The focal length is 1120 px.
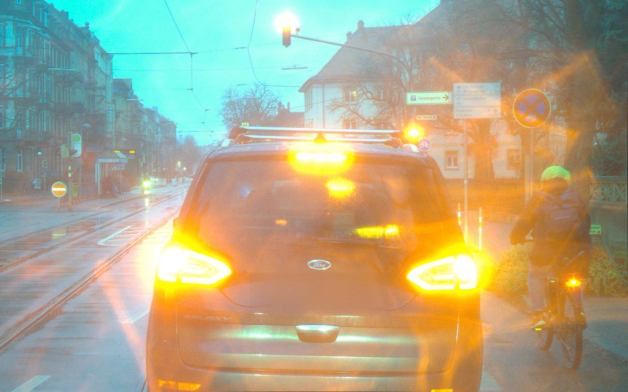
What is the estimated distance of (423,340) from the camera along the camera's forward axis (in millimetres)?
5499

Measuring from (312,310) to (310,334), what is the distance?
120mm

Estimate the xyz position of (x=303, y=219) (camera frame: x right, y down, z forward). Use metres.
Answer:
(-0.04, 0.14, 5.52)

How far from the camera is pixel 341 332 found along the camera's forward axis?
5.49 meters

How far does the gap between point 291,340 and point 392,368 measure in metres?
0.51

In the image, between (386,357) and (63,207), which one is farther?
(63,207)

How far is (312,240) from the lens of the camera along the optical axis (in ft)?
18.1

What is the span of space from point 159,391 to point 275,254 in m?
0.88

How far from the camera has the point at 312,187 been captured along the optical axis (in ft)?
18.3

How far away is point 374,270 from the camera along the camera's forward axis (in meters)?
5.51

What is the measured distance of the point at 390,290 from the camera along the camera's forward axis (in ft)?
18.1

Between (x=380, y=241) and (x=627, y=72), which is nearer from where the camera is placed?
(x=380, y=241)

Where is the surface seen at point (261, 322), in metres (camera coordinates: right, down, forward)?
(-0.25, 0.64, 5.51)

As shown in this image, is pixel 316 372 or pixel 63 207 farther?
pixel 63 207

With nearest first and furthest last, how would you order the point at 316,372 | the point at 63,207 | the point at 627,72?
the point at 316,372 < the point at 627,72 < the point at 63,207

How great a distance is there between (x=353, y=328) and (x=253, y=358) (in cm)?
51

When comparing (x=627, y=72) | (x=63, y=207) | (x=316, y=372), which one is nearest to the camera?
(x=316, y=372)

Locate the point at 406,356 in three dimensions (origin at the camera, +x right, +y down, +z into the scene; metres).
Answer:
(0.47, 0.80, 5.51)

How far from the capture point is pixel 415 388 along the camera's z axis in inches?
216

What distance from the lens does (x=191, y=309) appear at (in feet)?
18.5

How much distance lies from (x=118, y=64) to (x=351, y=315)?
43005 millimetres

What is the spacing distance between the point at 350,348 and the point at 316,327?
0.19 metres

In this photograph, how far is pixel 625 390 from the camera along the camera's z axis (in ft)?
28.3
